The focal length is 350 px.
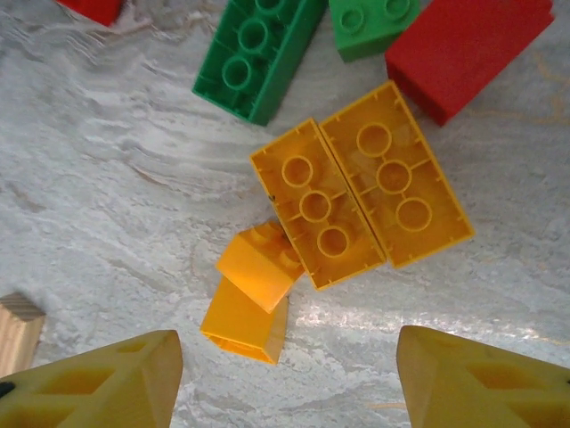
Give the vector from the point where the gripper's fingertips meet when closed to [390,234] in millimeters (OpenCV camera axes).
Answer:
(39, -28, 40)

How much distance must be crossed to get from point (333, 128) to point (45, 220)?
196 mm

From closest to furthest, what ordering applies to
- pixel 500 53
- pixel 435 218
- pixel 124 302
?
pixel 500 53 < pixel 435 218 < pixel 124 302

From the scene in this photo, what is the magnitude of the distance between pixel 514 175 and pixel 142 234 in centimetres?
18.4

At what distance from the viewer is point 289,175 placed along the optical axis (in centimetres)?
14.3

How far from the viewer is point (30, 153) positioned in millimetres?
218

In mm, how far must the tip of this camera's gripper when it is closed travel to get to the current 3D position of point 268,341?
61

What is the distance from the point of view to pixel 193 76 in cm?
17.6

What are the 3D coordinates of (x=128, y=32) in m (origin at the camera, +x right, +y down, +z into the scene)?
(-0.084, -0.097, 0.185)

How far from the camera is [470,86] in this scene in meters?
0.110

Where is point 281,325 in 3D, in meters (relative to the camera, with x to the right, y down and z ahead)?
(-0.002, 0.053, 0.167)

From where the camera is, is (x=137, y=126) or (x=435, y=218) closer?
(x=435, y=218)

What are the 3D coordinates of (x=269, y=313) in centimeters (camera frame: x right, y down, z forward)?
(-0.7, 4.1, 14.5)

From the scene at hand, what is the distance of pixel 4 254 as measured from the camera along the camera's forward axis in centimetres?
23.7

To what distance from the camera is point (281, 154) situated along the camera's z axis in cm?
14.4

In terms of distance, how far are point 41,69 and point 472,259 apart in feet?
0.841

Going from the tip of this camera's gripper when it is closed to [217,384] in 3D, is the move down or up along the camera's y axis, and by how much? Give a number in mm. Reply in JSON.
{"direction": "down", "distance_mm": 60}

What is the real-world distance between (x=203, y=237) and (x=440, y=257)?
0.381 feet

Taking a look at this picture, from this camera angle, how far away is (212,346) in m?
0.191

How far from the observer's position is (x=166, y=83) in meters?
0.181

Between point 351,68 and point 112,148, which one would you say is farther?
point 112,148

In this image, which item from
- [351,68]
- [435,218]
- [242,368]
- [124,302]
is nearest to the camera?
[435,218]

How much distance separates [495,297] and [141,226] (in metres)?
0.180

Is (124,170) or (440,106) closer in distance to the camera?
(440,106)

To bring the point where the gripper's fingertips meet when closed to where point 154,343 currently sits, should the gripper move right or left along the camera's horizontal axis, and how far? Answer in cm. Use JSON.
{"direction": "left", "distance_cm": 3.2}

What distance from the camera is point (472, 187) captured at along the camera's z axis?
0.142 metres

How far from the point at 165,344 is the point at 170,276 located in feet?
0.385
